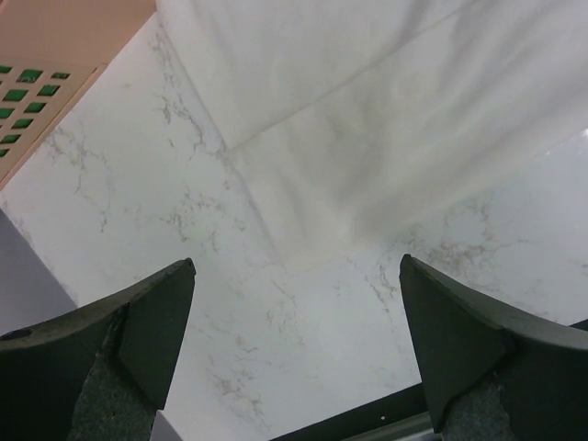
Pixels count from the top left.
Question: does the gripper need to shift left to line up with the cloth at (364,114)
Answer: nope

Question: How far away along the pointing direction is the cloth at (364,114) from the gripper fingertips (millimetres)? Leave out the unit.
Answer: 117

